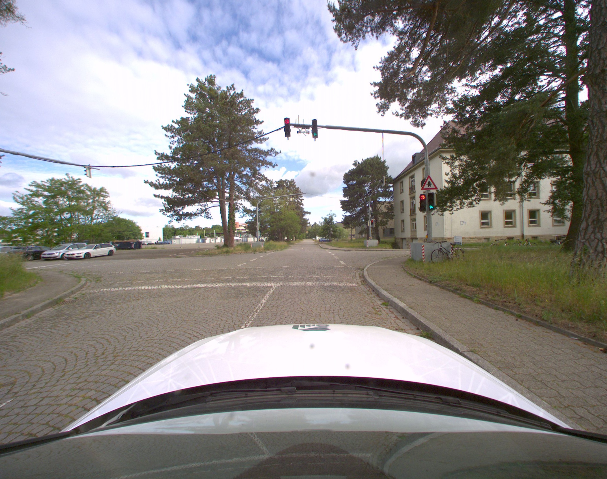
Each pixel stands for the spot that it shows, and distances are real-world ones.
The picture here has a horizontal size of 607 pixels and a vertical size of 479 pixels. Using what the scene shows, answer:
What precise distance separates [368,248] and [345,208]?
16.8 m

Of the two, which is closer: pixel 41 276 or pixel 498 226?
pixel 41 276

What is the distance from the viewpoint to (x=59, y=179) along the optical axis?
99.3 feet

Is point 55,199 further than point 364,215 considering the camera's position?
No

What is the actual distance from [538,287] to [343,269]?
7142 millimetres

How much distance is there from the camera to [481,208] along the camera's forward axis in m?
28.2

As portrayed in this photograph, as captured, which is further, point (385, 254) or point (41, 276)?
point (385, 254)

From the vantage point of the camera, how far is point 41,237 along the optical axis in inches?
1059

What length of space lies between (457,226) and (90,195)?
51.5 m

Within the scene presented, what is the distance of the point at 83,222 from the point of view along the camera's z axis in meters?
35.9

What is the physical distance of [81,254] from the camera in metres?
22.4

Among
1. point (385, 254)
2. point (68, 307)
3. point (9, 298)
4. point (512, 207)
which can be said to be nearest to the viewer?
point (68, 307)

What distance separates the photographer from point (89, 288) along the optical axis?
8383 mm

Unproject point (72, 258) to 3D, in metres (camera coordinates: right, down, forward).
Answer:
(-22.95, 1.97, 22.16)

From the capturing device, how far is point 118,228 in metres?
34.6

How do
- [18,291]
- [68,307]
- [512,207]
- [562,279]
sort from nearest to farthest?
[562,279]
[68,307]
[18,291]
[512,207]

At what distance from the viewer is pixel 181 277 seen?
993 centimetres

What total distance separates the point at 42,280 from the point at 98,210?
102ft

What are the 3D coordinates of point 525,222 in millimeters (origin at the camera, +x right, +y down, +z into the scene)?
(26969, -1897, 28131)

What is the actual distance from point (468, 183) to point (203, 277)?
15.8 meters

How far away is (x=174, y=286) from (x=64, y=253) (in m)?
25.4

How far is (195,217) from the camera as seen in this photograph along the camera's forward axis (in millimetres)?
28375

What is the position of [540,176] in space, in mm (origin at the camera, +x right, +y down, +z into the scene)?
(12393, -3245, 12075)
